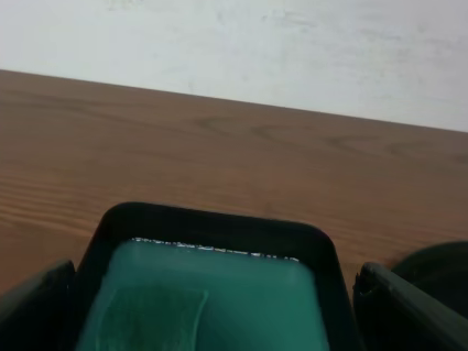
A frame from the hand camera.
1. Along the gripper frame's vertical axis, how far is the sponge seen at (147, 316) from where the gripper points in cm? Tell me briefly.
Just 13.7 cm down.
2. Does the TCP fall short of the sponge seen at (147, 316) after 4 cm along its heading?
yes
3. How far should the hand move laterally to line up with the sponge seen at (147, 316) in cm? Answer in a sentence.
It's 4.9 cm left.
